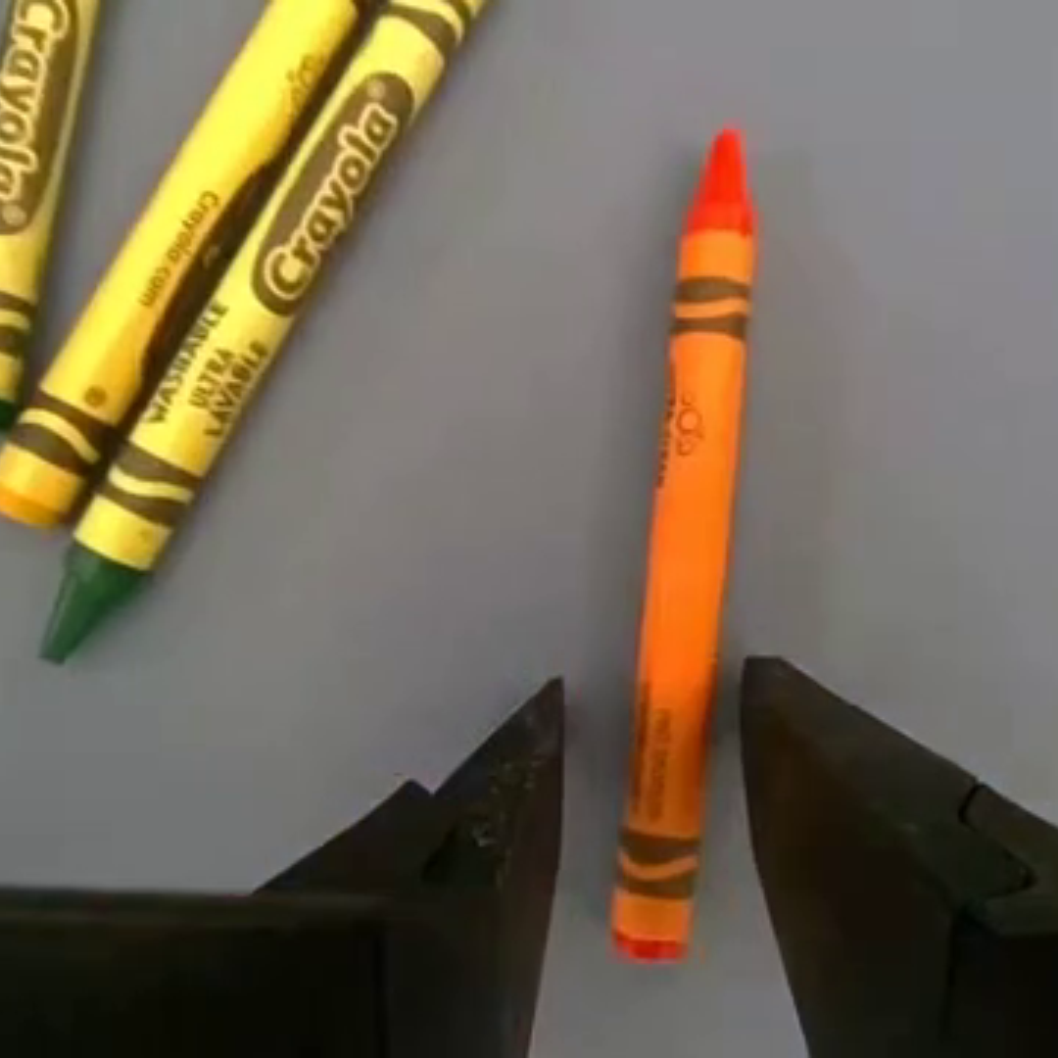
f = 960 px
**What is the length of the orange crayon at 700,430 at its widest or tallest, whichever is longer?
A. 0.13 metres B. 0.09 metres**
B

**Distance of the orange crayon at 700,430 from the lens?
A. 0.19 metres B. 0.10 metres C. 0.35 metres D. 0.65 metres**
B

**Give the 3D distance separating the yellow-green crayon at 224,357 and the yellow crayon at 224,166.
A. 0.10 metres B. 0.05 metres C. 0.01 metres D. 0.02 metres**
D

